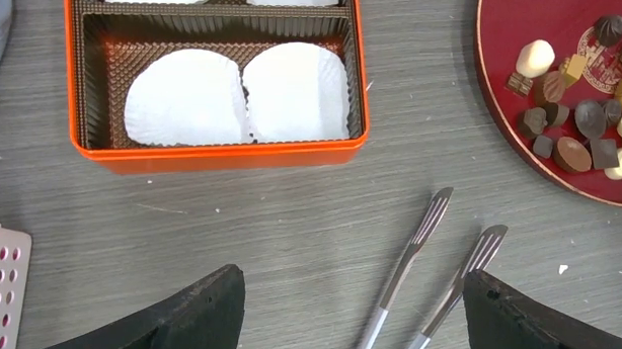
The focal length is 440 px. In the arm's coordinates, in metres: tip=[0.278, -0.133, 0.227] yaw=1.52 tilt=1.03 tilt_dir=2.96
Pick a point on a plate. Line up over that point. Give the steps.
Plate: at (531, 9)
Where the gripper would land: (302, 285)
Gap right in the picture: about 0.214 m
Gap up in the picture: about 0.263 m
Picture right, in the arm's axes = (cos(yaw), sin(yaw)) = (cos(1.52), sin(1.52)) = (0.051, 0.999)
Picture up, in the arm's axes = (-sin(yaw), cos(yaw)) = (-0.999, 0.051)
Move = gap right * picture right + gap up * picture up = 0.214 * (0.051, 0.999) + 0.263 * (-0.999, 0.051) = (-0.252, 0.227) m
New position = tip + move = (0.278, -0.133) + (-0.252, 0.227) = (0.026, 0.094) m
Length of the move = sqrt((-0.252)^2 + 0.227^2) = 0.339 m
Lined up to begin with (within 0.02 m)? 0.339 >= 0.02, so no
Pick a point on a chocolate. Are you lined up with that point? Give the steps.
Chocolate: at (572, 157)
Where the gripper would land: (302, 285)
Gap right in the picture: about 0.237 m
Gap up in the picture: about 0.113 m
Picture right, in the arm's axes = (cos(yaw), sin(yaw)) = (cos(1.52), sin(1.52)) = (0.051, 0.999)
Picture up, in the arm's axes = (-sin(yaw), cos(yaw)) = (-0.999, 0.051)
Move = gap right * picture right + gap up * picture up = 0.237 * (0.051, 0.999) + 0.113 * (-0.999, 0.051) = (-0.101, 0.243) m
New position = tip + move = (0.278, -0.133) + (-0.101, 0.243) = (0.177, 0.110) m
Length of the move = sqrt((-0.101)^2 + 0.243^2) = 0.263 m
Lined up (within 0.02 m)? 0.263 >= 0.02, so no
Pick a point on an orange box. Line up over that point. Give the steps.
Orange box: at (110, 29)
Where the gripper would land: (302, 285)
Gap right in the picture: about -0.146 m
Gap up in the picture: about 0.185 m
Picture right, in the arm's axes = (cos(yaw), sin(yaw)) = (cos(1.52), sin(1.52)) = (0.051, 0.999)
Picture up, in the arm's axes = (-sin(yaw), cos(yaw)) = (-0.999, 0.051)
Move = gap right * picture right + gap up * picture up = -0.146 * (0.051, 0.999) + 0.185 * (-0.999, 0.051) = (-0.192, -0.136) m
New position = tip + move = (0.278, -0.133) + (-0.192, -0.136) = (0.086, -0.269) m
Length of the move = sqrt((-0.192)^2 + (-0.136)^2) = 0.235 m
Lined up to begin with (within 0.02 m)? 0.235 >= 0.02, so no
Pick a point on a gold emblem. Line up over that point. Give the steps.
Gold emblem: at (605, 70)
Where the gripper would land: (302, 285)
Gap right in the picture: about 0.289 m
Gap up in the picture: about 0.208 m
Picture right, in the arm's axes = (cos(yaw), sin(yaw)) = (cos(1.52), sin(1.52)) = (0.051, 0.999)
Picture up, in the arm's axes = (-sin(yaw), cos(yaw)) = (-0.999, 0.051)
Move = gap right * picture right + gap up * picture up = 0.289 * (0.051, 0.999) + 0.208 * (-0.999, 0.051) = (-0.193, 0.299) m
New position = tip + move = (0.278, -0.133) + (-0.193, 0.299) = (0.085, 0.166) m
Length of the move = sqrt((-0.193)^2 + 0.299^2) = 0.356 m
Lined up to begin with (within 0.02 m)? 0.356 >= 0.02, so no
